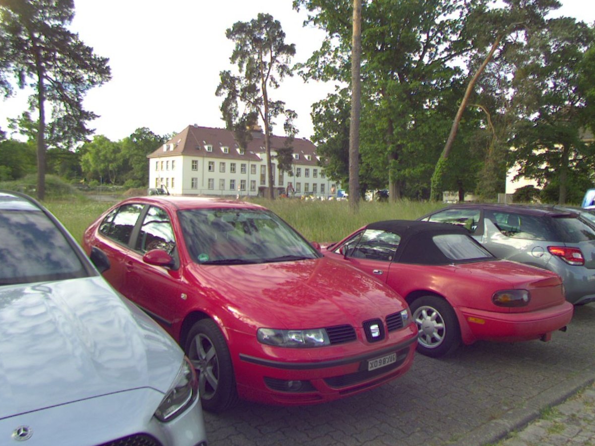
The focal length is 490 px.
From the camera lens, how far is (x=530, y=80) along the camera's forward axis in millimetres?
40042

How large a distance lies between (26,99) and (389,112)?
3129cm

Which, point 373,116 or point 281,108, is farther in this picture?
point 281,108

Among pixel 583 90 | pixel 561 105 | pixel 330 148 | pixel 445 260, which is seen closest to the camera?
pixel 445 260

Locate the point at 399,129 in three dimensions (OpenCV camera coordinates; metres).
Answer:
(9.11, -8.10, 44.61)

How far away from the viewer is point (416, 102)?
56.0 meters

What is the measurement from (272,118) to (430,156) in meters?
20.5

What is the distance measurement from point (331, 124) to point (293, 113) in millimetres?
16430

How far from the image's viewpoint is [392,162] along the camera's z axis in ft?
155

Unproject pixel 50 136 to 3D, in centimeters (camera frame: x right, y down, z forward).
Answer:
(-2223, -749, 4323)

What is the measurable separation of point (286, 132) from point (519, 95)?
2562 cm

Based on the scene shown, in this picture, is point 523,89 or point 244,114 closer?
point 523,89

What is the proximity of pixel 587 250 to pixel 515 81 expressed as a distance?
38.4m

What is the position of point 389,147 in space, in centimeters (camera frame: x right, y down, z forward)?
(840, -674, 4570)

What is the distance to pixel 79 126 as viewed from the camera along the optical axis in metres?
43.2

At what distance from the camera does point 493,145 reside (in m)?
43.1

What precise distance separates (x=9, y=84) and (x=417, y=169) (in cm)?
3733

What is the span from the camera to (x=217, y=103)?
5412 cm

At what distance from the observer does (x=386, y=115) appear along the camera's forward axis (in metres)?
45.7

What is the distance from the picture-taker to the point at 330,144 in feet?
244

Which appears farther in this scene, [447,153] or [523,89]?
[447,153]

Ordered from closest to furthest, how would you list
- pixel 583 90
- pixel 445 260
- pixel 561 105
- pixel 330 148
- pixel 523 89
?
pixel 445 260, pixel 523 89, pixel 583 90, pixel 561 105, pixel 330 148

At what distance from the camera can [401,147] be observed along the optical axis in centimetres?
4780
